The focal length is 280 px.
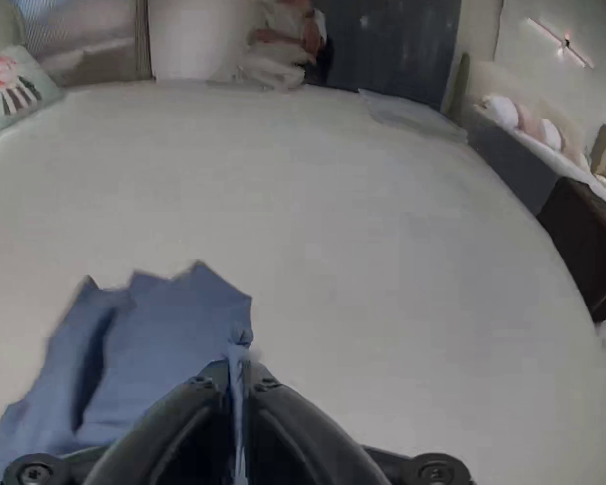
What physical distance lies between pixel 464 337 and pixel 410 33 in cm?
265.6

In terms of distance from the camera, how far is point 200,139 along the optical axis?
442 mm

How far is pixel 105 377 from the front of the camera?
13.0 centimetres

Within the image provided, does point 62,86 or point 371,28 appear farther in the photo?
point 371,28

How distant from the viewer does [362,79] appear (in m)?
2.223

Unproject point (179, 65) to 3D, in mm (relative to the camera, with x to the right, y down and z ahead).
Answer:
(-1044, -1644, 2007)

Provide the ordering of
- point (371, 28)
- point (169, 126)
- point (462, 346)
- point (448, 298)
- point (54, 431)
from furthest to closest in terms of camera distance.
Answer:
point (371, 28), point (169, 126), point (448, 298), point (462, 346), point (54, 431)

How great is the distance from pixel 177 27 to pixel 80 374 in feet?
8.986

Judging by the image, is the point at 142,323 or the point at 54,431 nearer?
the point at 54,431

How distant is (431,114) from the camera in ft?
2.761

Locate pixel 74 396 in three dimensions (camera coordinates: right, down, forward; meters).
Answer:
(-0.133, 0.097, 0.110)

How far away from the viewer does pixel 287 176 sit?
37.8 cm

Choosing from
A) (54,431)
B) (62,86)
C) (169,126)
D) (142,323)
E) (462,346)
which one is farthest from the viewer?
(62,86)

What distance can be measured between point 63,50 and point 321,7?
6.557 feet

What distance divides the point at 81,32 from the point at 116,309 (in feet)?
7.110

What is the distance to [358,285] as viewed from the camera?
9.91 inches

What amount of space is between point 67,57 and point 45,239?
6.152 feet

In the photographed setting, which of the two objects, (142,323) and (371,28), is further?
(371,28)

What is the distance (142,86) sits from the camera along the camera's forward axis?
0.786m

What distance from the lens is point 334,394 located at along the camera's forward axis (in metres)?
0.174

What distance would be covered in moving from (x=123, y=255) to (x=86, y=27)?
2.141 meters

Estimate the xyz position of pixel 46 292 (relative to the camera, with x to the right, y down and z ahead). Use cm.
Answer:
(-22.8, 4.7, 17.2)

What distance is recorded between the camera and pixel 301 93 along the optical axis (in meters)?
0.800
